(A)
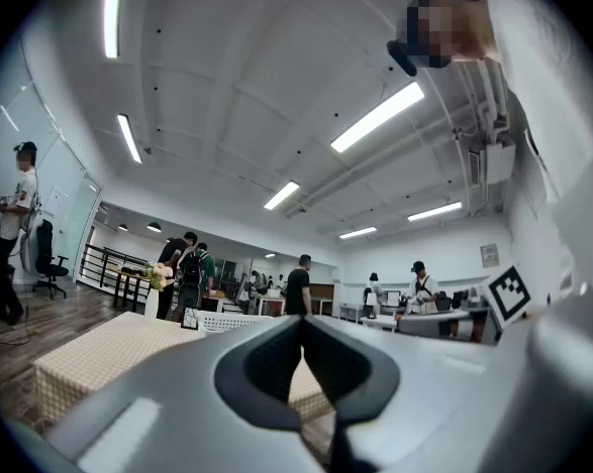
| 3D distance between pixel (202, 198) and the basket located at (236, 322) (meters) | 4.05 |
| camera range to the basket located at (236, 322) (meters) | 0.61 |
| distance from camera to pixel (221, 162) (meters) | 3.21 |
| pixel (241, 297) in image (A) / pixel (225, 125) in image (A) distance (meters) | 3.57 |
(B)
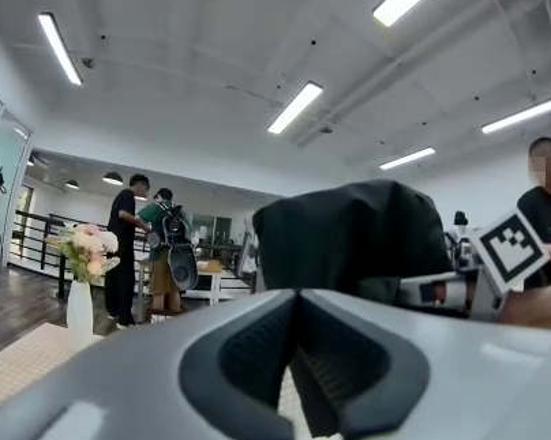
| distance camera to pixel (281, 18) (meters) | 1.71 |
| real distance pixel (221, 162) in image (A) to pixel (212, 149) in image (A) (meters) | 0.41 |
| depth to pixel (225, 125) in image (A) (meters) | 2.30 |
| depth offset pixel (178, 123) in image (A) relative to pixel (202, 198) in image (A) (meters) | -1.55 |
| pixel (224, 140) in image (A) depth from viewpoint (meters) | 2.62 |
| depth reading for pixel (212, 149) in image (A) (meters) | 2.84 |
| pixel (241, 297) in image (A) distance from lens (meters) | 3.25 |
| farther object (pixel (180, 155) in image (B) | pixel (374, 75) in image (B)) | pixel (180, 155) in image (B) |
